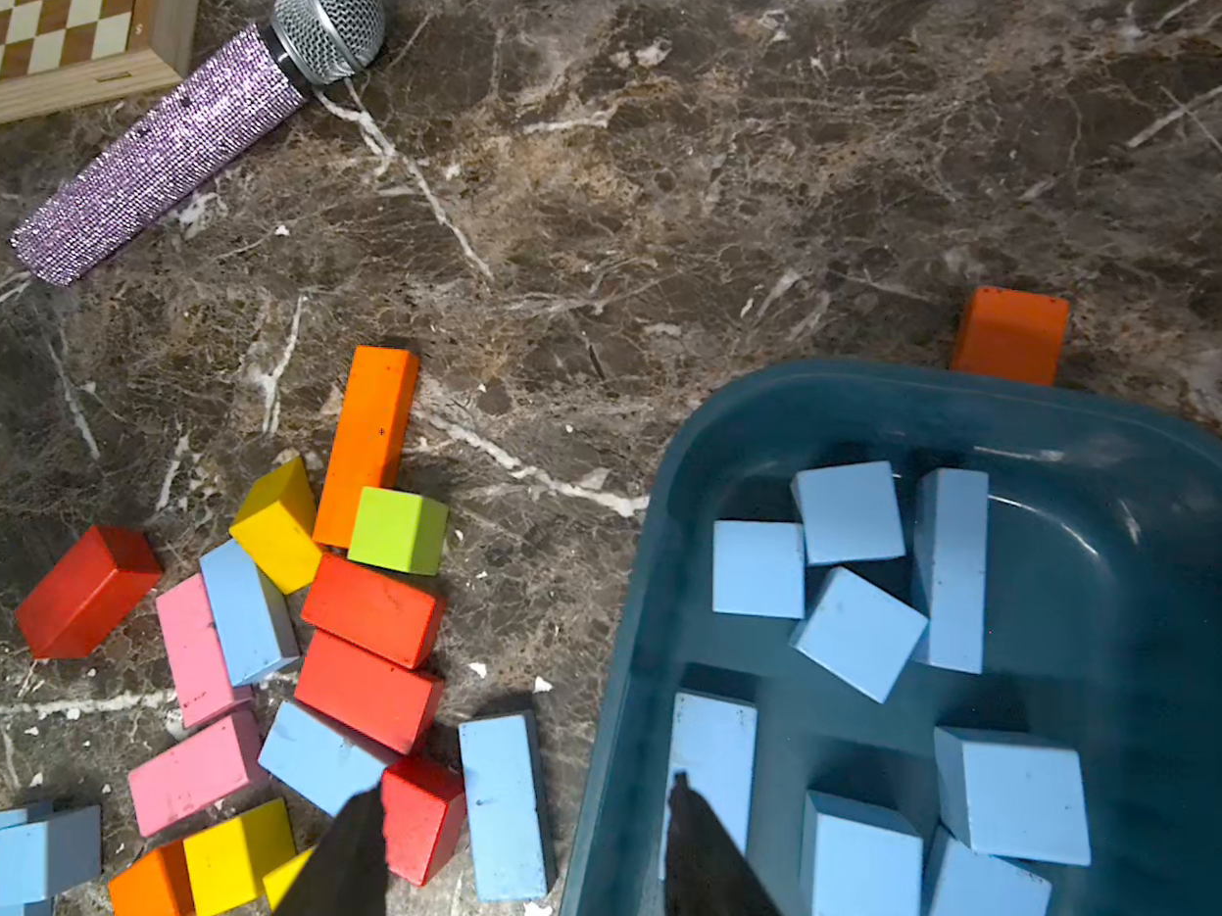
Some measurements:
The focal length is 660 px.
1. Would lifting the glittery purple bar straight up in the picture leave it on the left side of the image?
yes
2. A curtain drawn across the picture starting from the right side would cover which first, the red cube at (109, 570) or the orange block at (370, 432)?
the orange block
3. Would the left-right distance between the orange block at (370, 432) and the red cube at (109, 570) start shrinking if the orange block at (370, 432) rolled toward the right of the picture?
no
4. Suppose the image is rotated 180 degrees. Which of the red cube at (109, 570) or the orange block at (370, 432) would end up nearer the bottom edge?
the orange block
